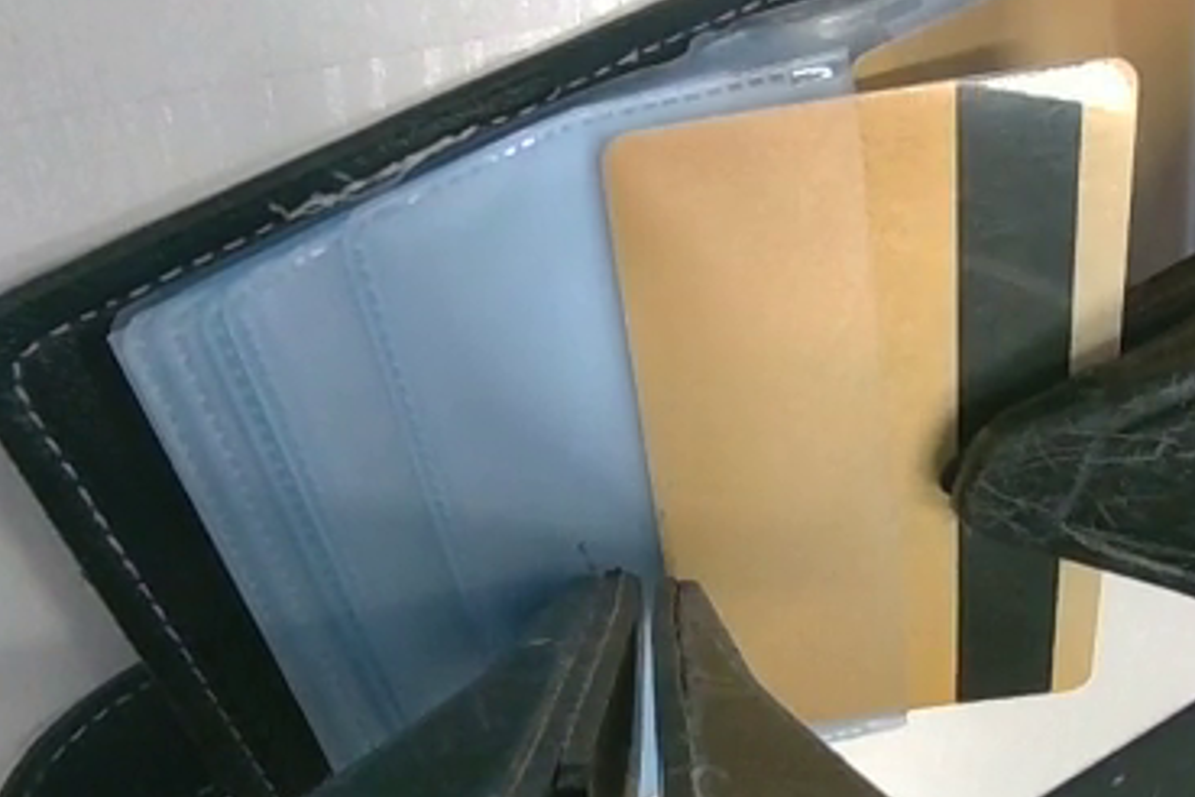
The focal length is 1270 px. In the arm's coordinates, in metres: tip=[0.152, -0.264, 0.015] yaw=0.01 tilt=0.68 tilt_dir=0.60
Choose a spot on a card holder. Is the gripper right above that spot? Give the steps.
Card holder: pixel (186, 536)
Spot straight below the gripper: (607, 560)
Offset right in the image ≈ -0.048 m
Offset up in the image ≈ 0.024 m
Image right, in the arm's axes = (cos(yaw), sin(yaw)) = (cos(0.01), sin(0.01)) = (1.000, 0.010)
Image up, in the arm's axes = (-sin(yaw), cos(yaw)) = (-0.010, 1.000)
Move = offset right * image right + offset up * image up = -0.048 * (1.000, 0.010) + 0.024 * (-0.010, 1.000) = (-0.048, 0.024) m
New position = tip + move = (0.152, -0.264) + (-0.048, 0.024) = (0.104, -0.240) m
Distance to move = sqrt((-0.048)^2 + 0.024^2) = 0.054 m
Lined up (within 0.02 m)? 0.054 >= 0.02, so no
